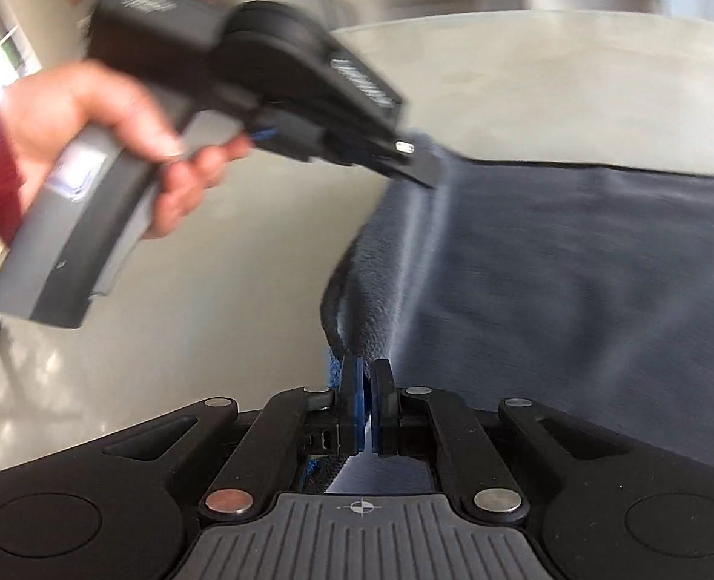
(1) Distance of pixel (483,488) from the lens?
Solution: about 0.061 m
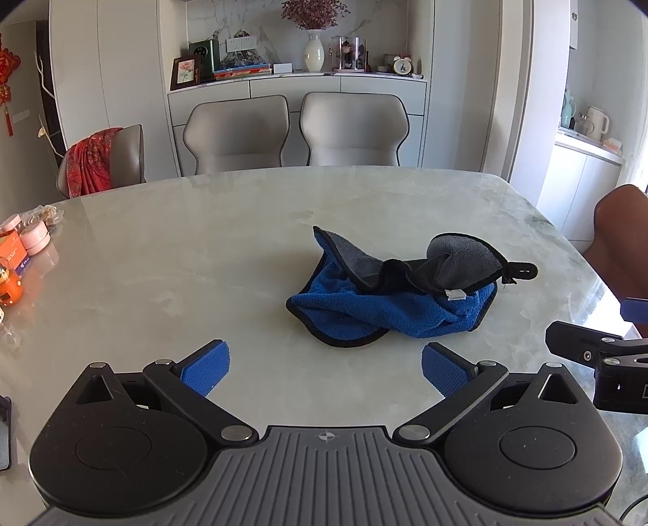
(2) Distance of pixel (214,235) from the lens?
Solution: about 0.496 m
